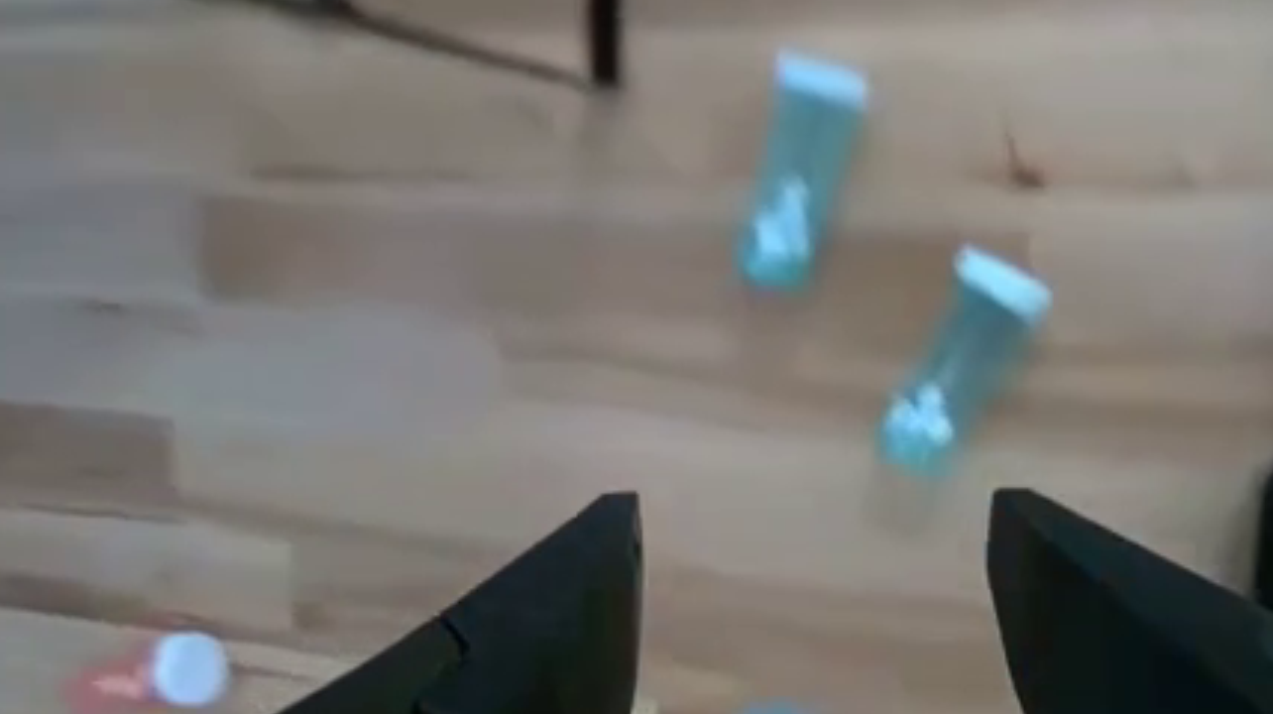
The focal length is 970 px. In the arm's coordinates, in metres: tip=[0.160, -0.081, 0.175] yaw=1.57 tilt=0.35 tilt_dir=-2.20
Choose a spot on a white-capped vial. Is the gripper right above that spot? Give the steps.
White-capped vial: at (1000, 298)
Going straight down, the gripper lands at: (955, 328)
Error right in the image ≈ 0.013 m
Error up in the image ≈ 0.010 m
Image right, in the arm's axes = (cos(yaw), sin(yaw)) = (cos(1.57), sin(1.57)) = (0.001, 1.000)
Image up, in the arm's axes = (-sin(yaw), cos(yaw)) = (-1.000, 0.001)
Move = error right × image right + error up × image up = 0.013 × (0.001, 1.000) + 0.010 × (-1.000, 0.001) = (-0.010, 0.013) m
Goal = tip + move = (0.160, -0.081) + (-0.010, 0.013) = (0.150, -0.068) m
Length of the move = √((-0.010)² + 0.013²) = 0.016 m
Lined up (within 0.02 m)? 0.016 < 0.02, so yes
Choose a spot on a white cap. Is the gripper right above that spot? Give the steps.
White cap: at (188, 655)
Going straight down, the gripper lands at: (955, 328)
Error right in the image ≈ -0.277 m
Error up in the image ≈ -0.130 m
Image right, in the arm's axes = (cos(yaw), sin(yaw)) = (cos(1.57), sin(1.57)) = (0.001, 1.000)
Image up, in the arm's axes = (-sin(yaw), cos(yaw)) = (-1.000, 0.001)
Move = error right × image right + error up × image up = -0.277 × (0.001, 1.000) + (-0.130) × (-1.000, 0.001) = (0.130, -0.277) m
Goal = tip + move = (0.160, -0.081) + (0.130, -0.277) = (0.290, -0.358) m
Length of the move = √(0.130² + (-0.277)²) = 0.306 m
Lined up (within 0.02 m)? 0.306 ≥ 0.02, so no
